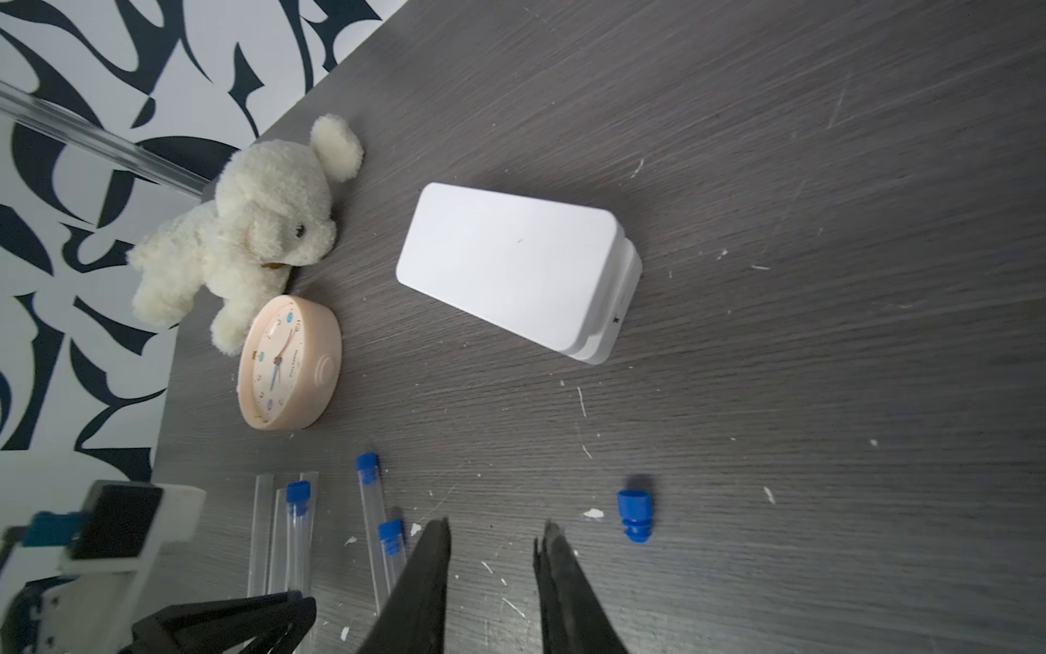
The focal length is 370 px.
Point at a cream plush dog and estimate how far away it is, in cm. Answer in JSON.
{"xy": [234, 246], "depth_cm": 31.9}
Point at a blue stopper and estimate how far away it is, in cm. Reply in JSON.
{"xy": [633, 500], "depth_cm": 18.0}
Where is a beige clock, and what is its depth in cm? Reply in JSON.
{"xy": [292, 348], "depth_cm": 34.0}
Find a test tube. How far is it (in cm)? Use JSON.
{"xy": [368, 461], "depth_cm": 29.8}
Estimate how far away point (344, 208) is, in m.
0.414
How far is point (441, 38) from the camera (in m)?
0.372
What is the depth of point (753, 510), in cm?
16.5
